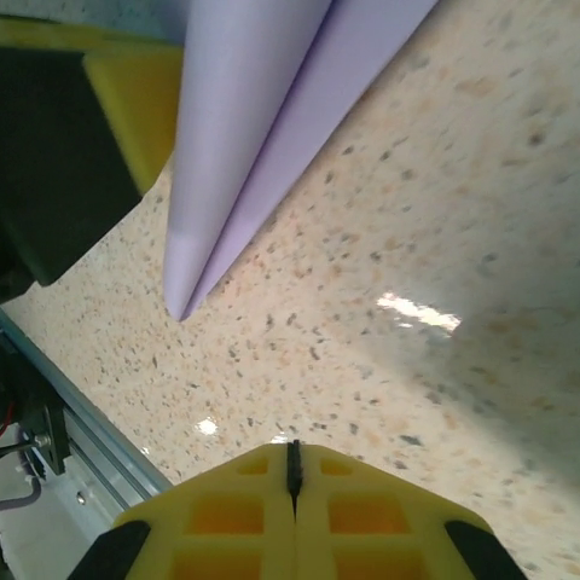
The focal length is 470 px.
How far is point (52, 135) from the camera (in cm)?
10.3
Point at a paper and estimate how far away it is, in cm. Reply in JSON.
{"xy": [219, 210], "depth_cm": 12.2}
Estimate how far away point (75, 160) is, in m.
0.11
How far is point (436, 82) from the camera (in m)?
0.09
